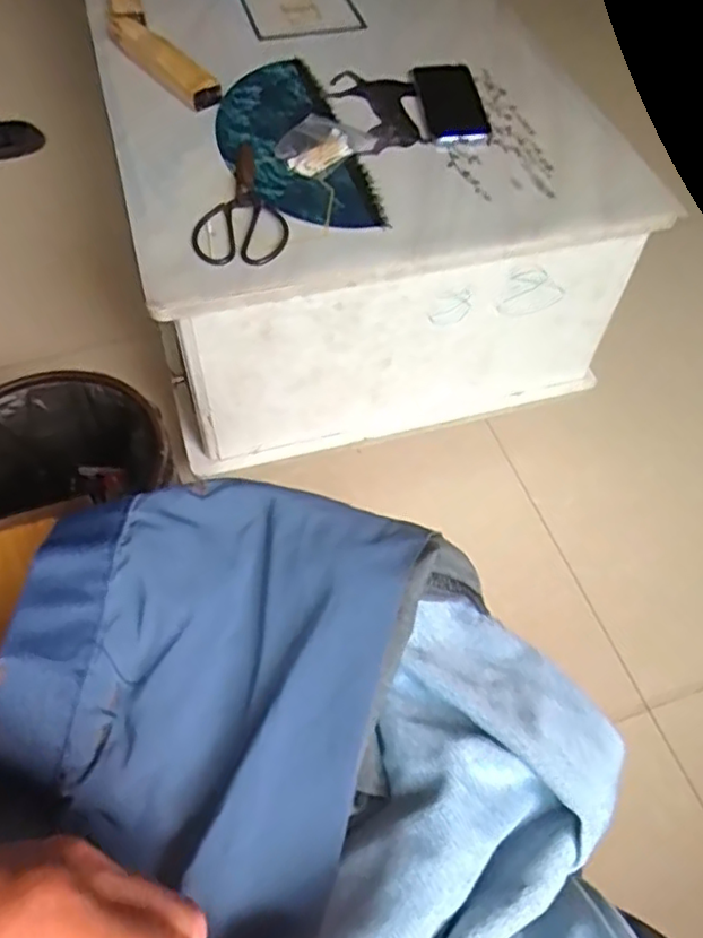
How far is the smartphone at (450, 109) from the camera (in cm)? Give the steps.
Opposite edges: (441, 65), (464, 143)
True size parallel to the image plane: about 10.5 cm
Size in pixels = sqrt((464 - 441)^2 + (143 - 65)^2) = 81 px
Focal length: about 720 px
Depth = focal length * true size / size in pixels = 720 * 10.5 / 81 = 93.3 cm
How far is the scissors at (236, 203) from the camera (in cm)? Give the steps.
Opposite edges: (246, 143), (246, 264)
True size parallel to the image plane: about 13.3 cm
Size in pixels = 264 - 143 = 121 px
Depth = focal length * true size / size in pixels = 720 * 13.3 / 121 = 79.1 cm
